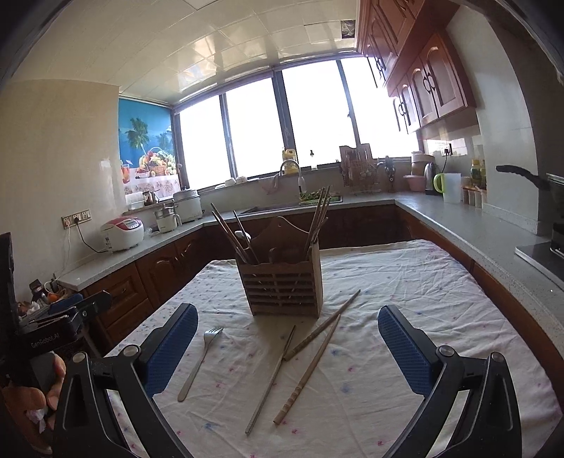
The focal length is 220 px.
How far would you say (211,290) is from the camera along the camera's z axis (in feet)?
1.87

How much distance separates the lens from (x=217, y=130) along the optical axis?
2123 millimetres

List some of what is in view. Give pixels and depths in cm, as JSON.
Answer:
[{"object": "cloth-covered desk", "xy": [405, 282], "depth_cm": 43.3}, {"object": "wooden utensil holder", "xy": [284, 282], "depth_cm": 38.5}, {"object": "metal chopstick", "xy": [271, 381], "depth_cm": 25.7}, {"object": "fork", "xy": [199, 363], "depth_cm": 30.1}]

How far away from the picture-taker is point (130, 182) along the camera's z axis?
62.59 inches

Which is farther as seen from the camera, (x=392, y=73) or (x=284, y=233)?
(x=392, y=73)

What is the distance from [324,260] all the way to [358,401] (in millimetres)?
462

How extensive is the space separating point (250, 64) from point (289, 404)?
257.0 cm

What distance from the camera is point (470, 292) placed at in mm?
314

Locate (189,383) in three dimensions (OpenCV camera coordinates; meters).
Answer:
(-0.150, 0.217, 0.256)

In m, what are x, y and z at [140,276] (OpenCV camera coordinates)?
(-0.830, 0.198, 1.016)

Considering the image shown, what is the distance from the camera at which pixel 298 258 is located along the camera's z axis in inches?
16.61

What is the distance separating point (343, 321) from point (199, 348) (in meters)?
0.27

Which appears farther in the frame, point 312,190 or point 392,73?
point 312,190

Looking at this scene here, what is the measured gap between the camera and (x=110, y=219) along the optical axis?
1.27 metres

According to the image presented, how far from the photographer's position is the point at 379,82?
1.33 m

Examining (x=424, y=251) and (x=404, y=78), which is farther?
(x=404, y=78)

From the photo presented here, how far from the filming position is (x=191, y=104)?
2.03 meters

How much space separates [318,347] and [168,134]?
8.818 ft
